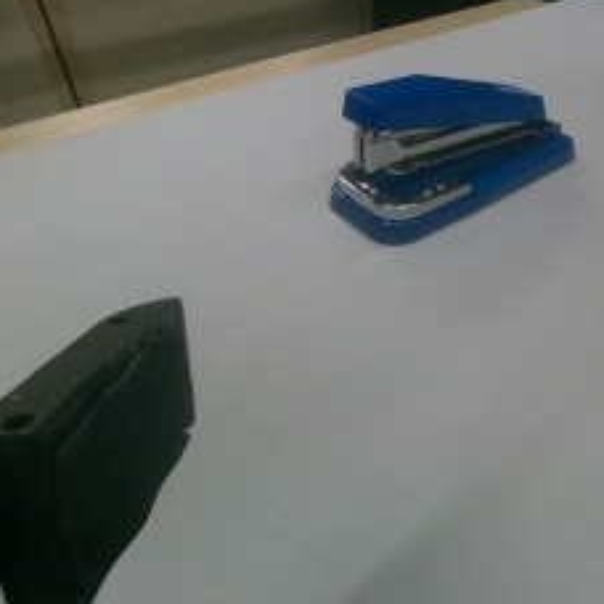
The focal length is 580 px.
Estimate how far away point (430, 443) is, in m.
0.177
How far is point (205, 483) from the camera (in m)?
0.168
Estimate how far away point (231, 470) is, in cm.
17.1
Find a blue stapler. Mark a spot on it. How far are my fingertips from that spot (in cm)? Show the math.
Where the fingertips would meet: at (433, 324), depth ≈ 11.4 cm
Blue stapler: at (456, 139), depth ≈ 27.5 cm
Forward = object depth − fingertip depth = 27.5 − 11.4 = 16.1 cm
Right of the fingertips ≈ 2.5 cm
Down from the fingertips ≈ -7.8 cm
Total distance = √(forward² + right² + down²) = √(16.1² + 2.5² + (-7.8)²) = 18.1 cm
